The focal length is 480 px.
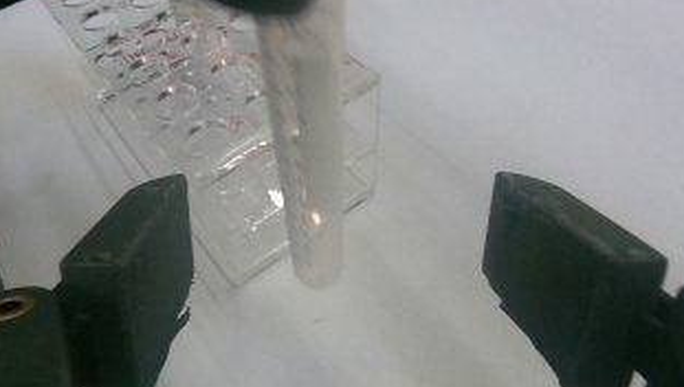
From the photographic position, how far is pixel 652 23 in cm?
30.5

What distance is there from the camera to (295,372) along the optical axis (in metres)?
0.183

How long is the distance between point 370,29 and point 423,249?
161 mm

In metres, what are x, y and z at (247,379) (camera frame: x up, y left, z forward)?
(-0.072, 0.037, 0.181)

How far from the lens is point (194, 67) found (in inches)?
7.27

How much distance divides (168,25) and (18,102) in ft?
0.469

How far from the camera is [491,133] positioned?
25.5 cm

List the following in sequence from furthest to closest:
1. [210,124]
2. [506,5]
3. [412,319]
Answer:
[506,5] → [412,319] → [210,124]

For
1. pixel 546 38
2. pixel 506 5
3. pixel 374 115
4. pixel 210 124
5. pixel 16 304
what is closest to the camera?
pixel 16 304

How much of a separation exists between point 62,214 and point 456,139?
202 mm

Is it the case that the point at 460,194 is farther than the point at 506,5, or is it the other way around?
the point at 506,5

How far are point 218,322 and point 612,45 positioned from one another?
270mm

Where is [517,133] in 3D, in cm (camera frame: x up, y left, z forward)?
(3.1, -9.0, 25.4)

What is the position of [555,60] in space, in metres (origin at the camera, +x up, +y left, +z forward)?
(0.076, -0.122, 0.287)

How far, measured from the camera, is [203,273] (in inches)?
8.19

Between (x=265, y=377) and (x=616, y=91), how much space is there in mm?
235

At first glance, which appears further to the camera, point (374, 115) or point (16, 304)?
point (374, 115)

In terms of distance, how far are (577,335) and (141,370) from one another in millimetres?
69

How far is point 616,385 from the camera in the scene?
0.259 ft

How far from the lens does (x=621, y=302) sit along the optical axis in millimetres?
74

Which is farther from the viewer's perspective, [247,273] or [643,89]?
[643,89]

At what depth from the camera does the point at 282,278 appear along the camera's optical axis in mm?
207

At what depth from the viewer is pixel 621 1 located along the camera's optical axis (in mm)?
319
